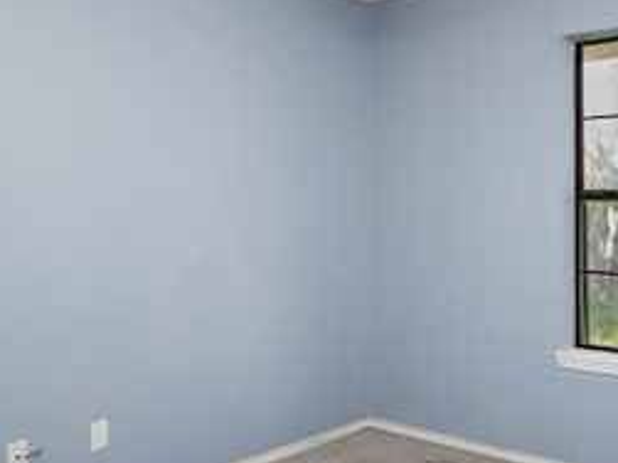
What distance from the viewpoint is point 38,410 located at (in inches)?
126

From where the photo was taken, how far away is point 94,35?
10.9 feet

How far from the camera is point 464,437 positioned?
3923 mm

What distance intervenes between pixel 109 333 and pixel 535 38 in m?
2.42

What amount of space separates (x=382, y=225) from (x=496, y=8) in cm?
142

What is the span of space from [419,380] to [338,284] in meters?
0.72

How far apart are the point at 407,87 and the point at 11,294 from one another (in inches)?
88.6

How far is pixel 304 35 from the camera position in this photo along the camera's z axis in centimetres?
407

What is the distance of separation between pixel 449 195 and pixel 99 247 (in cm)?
176

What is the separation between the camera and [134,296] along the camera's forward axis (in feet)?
11.4

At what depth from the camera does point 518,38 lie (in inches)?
142

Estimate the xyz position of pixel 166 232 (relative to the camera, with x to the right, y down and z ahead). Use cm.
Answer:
(-62, 0, 358)

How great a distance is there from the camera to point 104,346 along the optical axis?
3.39 m

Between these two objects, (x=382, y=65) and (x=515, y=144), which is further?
(x=382, y=65)

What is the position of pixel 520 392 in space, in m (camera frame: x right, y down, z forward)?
(1.10, 0.83, 3.65)

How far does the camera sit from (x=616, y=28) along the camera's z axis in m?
3.19

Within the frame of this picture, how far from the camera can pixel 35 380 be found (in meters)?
3.20

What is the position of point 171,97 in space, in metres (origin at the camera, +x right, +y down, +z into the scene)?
(-0.60, -0.63, 3.57)

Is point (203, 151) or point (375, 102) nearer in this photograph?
point (203, 151)

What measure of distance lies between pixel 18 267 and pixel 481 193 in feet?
7.04

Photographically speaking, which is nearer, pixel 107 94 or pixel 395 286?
pixel 107 94
